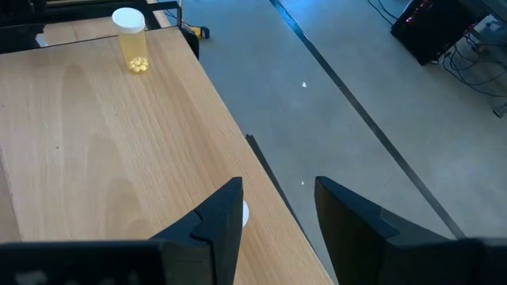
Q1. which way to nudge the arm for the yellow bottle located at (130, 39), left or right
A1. Left, no doubt.

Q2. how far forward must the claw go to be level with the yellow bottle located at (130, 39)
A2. 0.163 metres ahead.

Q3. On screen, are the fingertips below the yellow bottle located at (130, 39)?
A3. Yes.

